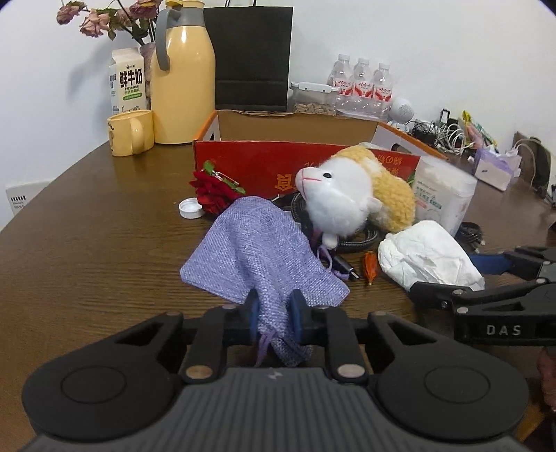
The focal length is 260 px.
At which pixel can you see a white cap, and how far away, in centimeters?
(190, 209), 25.8 centimeters

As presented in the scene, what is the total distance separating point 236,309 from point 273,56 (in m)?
0.60

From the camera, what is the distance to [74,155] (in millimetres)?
670

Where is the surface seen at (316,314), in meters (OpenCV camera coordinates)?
(0.016, 0.033, 0.102)

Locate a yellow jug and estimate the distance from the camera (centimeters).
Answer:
[184, 87], 41.4 centimeters

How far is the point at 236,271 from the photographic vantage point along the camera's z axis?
0.17m

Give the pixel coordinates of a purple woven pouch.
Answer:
[257, 254]

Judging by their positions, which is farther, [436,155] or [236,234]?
[436,155]

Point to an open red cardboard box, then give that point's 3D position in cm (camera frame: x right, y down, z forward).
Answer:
(243, 167), at (-3.4, -6.8, 26.6)

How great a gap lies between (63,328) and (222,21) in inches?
25.57

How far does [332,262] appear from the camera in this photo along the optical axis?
198 mm

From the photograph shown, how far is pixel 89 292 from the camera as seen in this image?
0.17 meters

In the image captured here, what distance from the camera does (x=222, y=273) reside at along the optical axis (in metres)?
0.17

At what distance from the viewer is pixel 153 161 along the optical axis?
0.40 metres

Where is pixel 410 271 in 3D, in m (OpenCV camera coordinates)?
(0.106, 0.031, 0.185)

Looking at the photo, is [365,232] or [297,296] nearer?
[297,296]

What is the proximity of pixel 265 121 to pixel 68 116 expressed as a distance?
70.7 centimetres

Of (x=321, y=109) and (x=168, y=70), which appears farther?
(x=321, y=109)

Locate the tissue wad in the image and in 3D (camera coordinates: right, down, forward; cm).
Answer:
(427, 257), at (11.8, 2.0, 17.7)

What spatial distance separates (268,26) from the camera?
0.46m

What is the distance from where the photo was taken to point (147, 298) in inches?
6.68

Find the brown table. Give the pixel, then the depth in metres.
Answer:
[87, 243], 0.213 metres

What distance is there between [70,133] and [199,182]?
788mm
